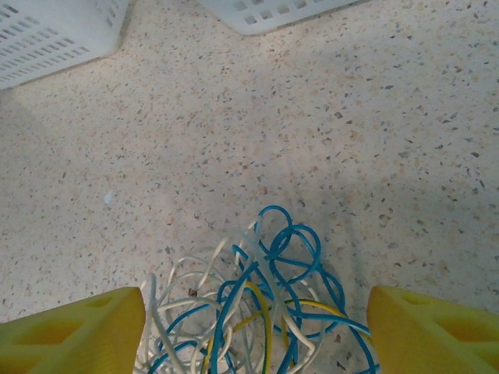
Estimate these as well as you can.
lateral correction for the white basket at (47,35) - Left
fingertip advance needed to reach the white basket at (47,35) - 20.1 cm
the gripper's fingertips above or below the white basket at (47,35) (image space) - Below
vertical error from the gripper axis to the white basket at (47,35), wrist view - 7.6 cm up
